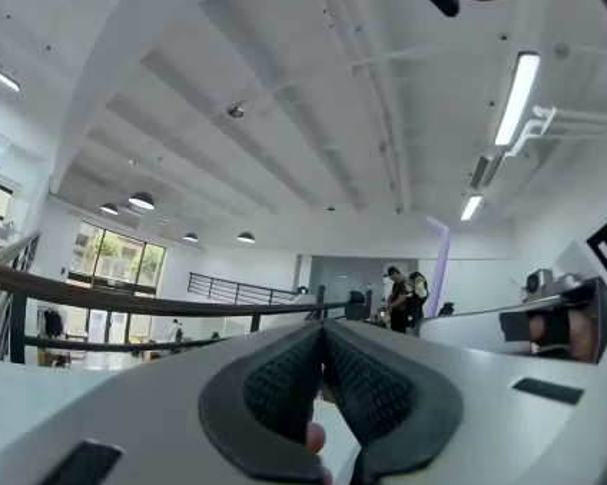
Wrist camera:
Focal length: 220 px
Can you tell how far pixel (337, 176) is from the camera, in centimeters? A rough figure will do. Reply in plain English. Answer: The depth of pixel (337, 176) is 424 centimeters.
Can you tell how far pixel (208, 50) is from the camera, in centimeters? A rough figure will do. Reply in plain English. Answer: The depth of pixel (208, 50) is 191 centimeters.
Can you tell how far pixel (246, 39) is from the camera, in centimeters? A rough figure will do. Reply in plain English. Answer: The depth of pixel (246, 39) is 172 centimeters.
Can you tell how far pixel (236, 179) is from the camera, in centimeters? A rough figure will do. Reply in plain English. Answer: The depth of pixel (236, 179) is 530 centimeters.
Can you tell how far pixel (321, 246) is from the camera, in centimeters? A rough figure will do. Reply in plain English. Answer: The depth of pixel (321, 246) is 612 centimeters.
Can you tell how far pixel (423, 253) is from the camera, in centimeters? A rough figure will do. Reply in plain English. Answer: The depth of pixel (423, 253) is 490 centimeters.
